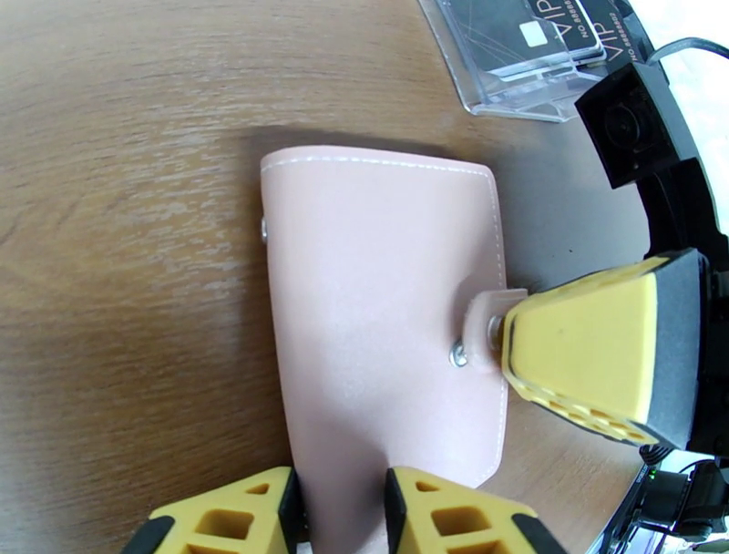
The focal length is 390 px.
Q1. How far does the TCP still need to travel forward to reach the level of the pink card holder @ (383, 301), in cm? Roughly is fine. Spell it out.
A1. Two centimetres.

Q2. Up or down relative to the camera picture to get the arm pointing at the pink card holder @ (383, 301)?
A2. Up.

